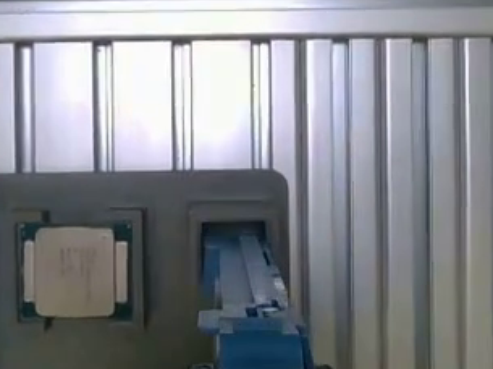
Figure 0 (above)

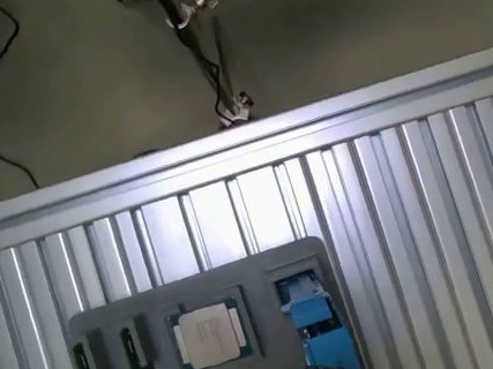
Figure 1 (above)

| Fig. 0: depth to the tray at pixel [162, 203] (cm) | 31.0 |
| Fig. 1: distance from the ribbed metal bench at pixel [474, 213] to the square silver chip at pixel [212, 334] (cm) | 22.3 |
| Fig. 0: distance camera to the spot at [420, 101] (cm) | 32.2 |
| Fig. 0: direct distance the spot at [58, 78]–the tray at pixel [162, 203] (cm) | 8.0 |
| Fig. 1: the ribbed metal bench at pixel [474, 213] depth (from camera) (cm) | 34.1 |
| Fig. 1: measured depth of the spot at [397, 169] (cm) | 35.1 |
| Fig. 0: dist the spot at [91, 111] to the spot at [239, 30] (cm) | 8.4 |
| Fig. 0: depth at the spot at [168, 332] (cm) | 31.4 |
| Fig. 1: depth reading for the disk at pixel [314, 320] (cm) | 18.9 |
